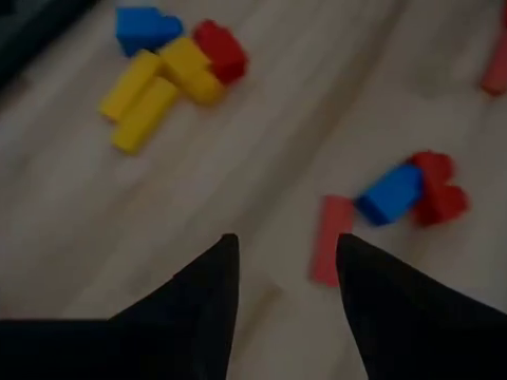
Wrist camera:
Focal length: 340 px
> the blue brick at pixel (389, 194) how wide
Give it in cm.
3.6
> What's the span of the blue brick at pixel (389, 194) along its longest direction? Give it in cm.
6.3
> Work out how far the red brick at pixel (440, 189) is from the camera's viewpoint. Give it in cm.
28.9
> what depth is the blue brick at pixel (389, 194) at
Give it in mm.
284
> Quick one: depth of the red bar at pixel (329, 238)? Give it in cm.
29.0
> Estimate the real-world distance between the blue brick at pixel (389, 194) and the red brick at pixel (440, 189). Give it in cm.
4.7
